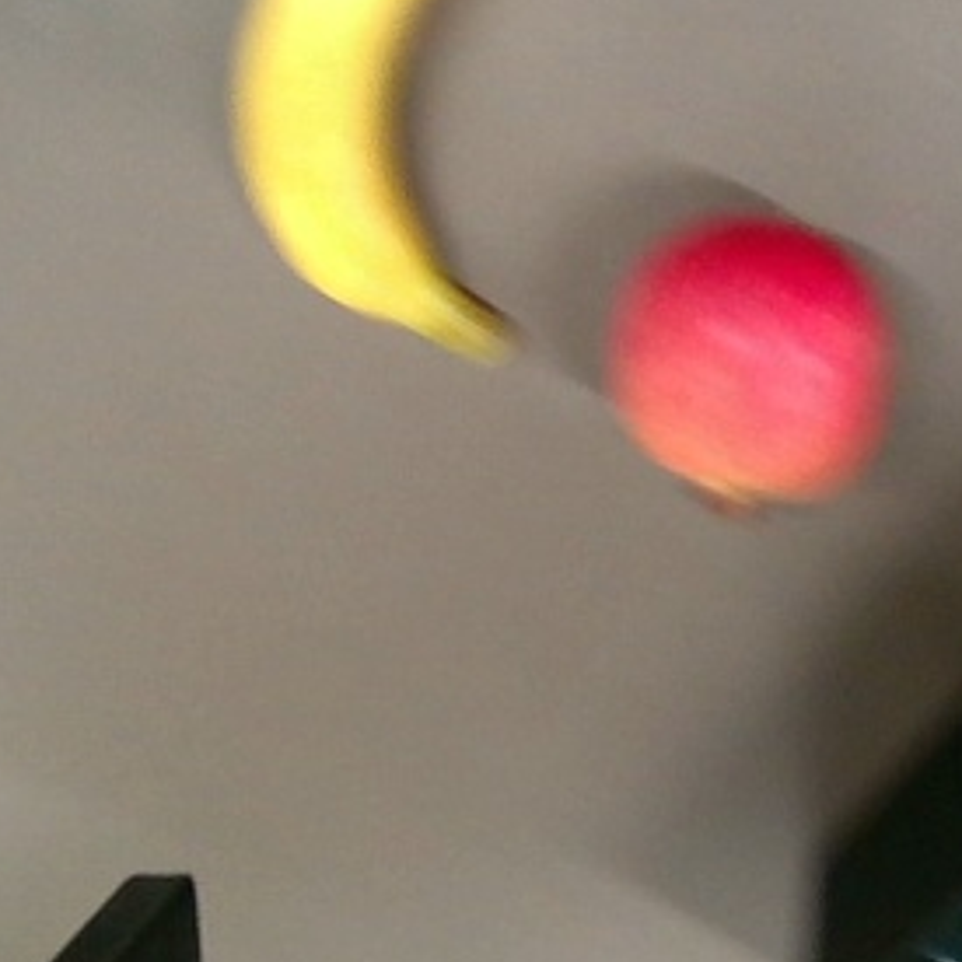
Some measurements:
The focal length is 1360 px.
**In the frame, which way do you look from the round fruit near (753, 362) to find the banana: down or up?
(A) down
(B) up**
(B)

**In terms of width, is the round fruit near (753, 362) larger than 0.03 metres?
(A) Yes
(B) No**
(A)

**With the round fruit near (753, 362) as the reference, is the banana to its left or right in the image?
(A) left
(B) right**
(A)

